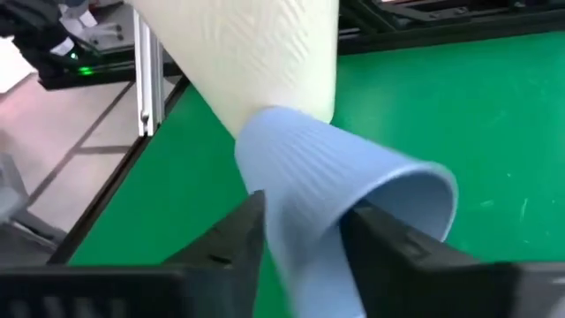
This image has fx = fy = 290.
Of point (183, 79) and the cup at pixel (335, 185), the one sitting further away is point (183, 79).
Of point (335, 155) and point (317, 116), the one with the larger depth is point (317, 116).
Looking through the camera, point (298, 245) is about 99 millimetres away.
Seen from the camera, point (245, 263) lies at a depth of 71 millimetres.
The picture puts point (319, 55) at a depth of 175 millimetres.
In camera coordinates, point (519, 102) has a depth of 202 millimetres.
